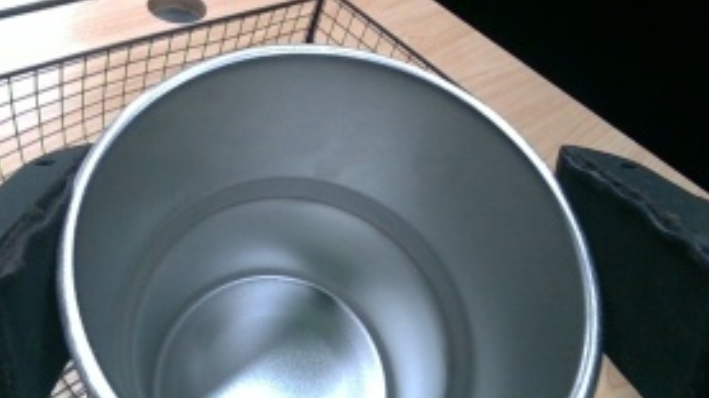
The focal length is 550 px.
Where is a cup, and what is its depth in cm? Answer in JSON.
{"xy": [327, 287], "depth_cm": 12.5}
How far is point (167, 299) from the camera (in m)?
0.109
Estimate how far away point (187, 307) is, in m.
0.117
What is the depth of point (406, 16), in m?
0.535
